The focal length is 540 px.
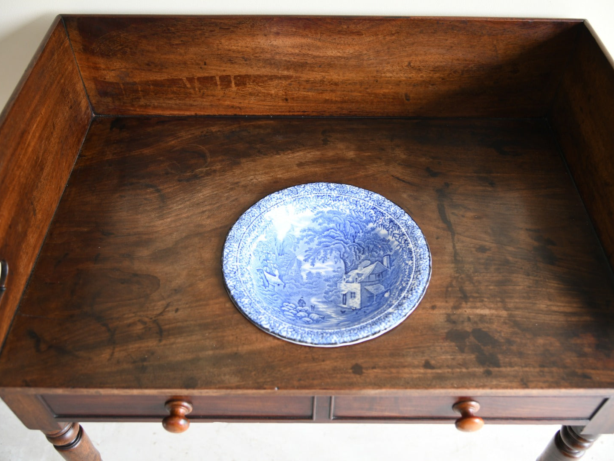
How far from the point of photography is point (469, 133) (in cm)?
114

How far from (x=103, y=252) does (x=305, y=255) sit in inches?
14.1

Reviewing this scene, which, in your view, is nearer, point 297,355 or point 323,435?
point 297,355

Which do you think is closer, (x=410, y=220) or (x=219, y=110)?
(x=410, y=220)

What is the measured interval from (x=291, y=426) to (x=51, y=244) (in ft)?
2.87

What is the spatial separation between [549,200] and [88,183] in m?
0.88

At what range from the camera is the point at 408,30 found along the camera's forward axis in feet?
3.49

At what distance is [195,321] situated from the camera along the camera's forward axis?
2.77 ft

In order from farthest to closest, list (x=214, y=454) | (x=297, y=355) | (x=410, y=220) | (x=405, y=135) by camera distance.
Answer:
(x=214, y=454) → (x=405, y=135) → (x=410, y=220) → (x=297, y=355)

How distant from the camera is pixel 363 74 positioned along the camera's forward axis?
1.12m

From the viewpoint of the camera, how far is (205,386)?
77 cm

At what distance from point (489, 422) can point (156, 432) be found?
962mm

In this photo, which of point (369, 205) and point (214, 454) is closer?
point (369, 205)

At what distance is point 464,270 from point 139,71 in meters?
0.75

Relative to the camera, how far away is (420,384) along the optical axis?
30.1 inches

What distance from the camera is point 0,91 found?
1174mm

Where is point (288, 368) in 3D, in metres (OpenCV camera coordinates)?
(-0.03, 0.20, 0.79)

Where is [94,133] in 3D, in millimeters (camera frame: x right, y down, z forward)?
(-448, -204, 1145)

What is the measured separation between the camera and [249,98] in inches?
45.4

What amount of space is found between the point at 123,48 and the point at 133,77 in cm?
6

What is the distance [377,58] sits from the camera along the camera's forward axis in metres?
1.10

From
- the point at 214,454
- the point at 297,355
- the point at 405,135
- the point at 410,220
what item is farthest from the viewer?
the point at 214,454

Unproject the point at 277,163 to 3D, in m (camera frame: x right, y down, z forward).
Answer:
(-0.06, -0.13, 1.08)
